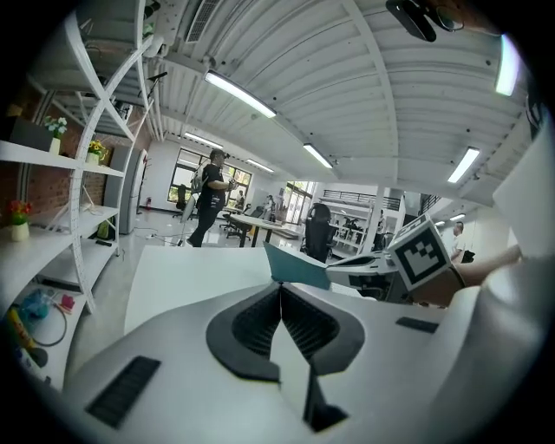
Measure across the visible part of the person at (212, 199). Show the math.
True size ≈ 36.7 cm
Endpoints: (199, 196), (225, 202)
Size in the image = sqrt((225 - 199)^2 + (202 - 196)^2) = 27 px
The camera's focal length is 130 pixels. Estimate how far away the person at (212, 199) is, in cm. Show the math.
Depth = focal length * true size / size in the image = 130 * 36.7 / 27 = 176.7 cm
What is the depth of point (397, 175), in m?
2.72
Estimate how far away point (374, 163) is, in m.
2.84
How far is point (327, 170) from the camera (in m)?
4.29
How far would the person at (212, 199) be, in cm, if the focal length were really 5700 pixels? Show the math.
Depth = focal length * true size / size in the image = 5700 * 36.7 / 27 = 7747.8 cm
